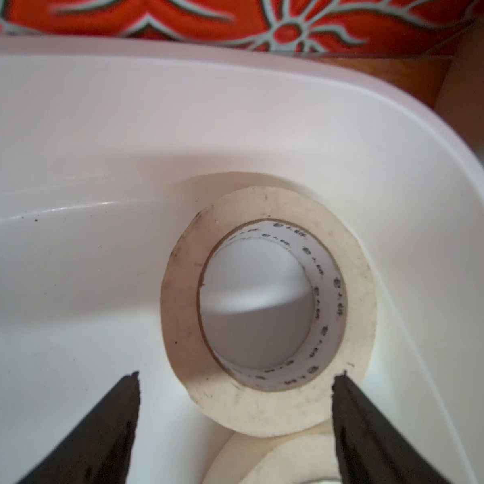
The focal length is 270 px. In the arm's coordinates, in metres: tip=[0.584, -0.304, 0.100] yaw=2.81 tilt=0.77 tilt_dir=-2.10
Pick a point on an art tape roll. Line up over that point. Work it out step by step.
Art tape roll: at (263, 402)
Where the gripper would land: (218, 370)
Gap right in the picture ≈ 0.023 m
Gap up in the picture ≈ -0.013 m
Picture right, in the arm's axes = (cos(yaw), sin(yaw)) = (cos(2.81), sin(2.81)) = (-0.946, 0.326)
Picture up, in the arm's axes = (-sin(yaw), cos(yaw)) = (-0.326, -0.946)
Move = gap right * picture right + gap up * picture up = 0.023 * (-0.946, 0.326) + (-0.013) * (-0.326, -0.946) = (-0.018, 0.020) m
New position = tip + move = (0.584, -0.304) + (-0.018, 0.020) = (0.566, -0.284) m
Distance to move = sqrt((-0.018)^2 + 0.020^2) = 0.027 m
Already lined up (within 0.02 m)? 0.027 >= 0.02, so no
